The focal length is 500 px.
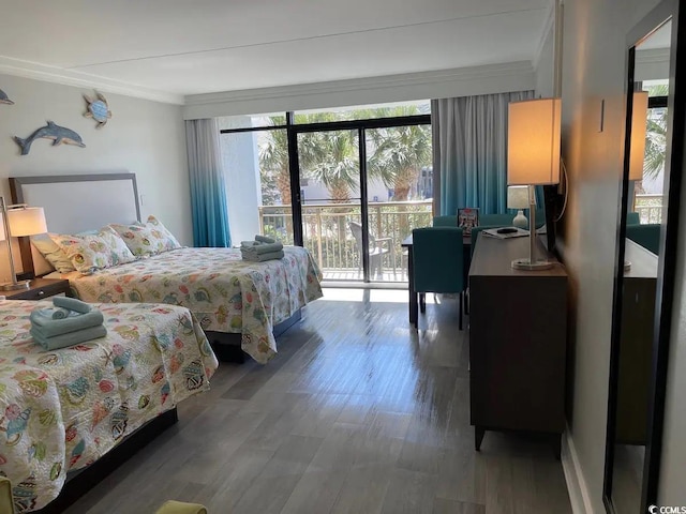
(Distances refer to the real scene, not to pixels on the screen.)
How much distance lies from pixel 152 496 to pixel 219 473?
1.01 feet

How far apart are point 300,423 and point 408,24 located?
2.76 meters

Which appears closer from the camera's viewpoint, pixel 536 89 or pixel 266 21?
pixel 266 21

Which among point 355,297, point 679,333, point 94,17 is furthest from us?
point 355,297

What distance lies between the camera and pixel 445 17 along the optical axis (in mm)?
3377

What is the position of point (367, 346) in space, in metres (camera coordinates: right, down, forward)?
(0.20, 0.73, 4.08)

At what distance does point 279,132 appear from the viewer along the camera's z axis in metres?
6.26

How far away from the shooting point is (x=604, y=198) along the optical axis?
5.31 ft

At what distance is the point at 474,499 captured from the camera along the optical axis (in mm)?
2133

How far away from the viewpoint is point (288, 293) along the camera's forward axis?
4.31 metres

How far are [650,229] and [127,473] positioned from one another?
247 cm

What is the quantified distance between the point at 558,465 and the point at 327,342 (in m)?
2.23

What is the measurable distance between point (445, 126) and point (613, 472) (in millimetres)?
4527

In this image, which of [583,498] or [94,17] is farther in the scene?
[94,17]

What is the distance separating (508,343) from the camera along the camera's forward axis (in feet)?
7.71

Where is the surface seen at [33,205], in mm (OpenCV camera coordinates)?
(-2621, -441, 4211)

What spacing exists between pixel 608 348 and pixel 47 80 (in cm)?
484

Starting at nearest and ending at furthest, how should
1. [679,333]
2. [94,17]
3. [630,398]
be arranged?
[679,333] < [630,398] < [94,17]

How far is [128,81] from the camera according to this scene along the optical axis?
5.16m

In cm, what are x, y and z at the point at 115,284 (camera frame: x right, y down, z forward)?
(-184, 22, 401)

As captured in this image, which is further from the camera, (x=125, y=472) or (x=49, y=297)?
(x=49, y=297)

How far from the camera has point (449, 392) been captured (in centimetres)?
317

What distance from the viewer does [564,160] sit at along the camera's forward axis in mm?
2525
